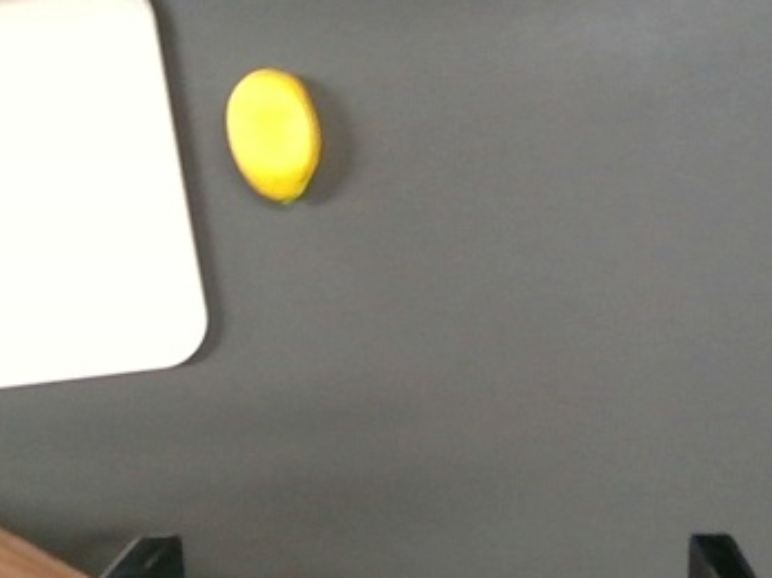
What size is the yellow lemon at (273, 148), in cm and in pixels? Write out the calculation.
Real size ≈ 8.3 cm
Endpoints: (273, 70), (273, 198)
Apparent size = 198 - 70 = 128 px
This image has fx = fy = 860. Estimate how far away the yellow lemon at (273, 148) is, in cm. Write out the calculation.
Depth = focal length × real size / apparent size = 860 × 8.3 / 128 = 55.8 cm
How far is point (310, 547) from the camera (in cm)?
62.8
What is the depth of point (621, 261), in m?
0.598
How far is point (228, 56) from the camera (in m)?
0.579
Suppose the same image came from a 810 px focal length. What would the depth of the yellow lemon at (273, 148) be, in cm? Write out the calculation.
Depth = focal length × real size / apparent size = 810 × 8.3 / 128 = 52.5 cm
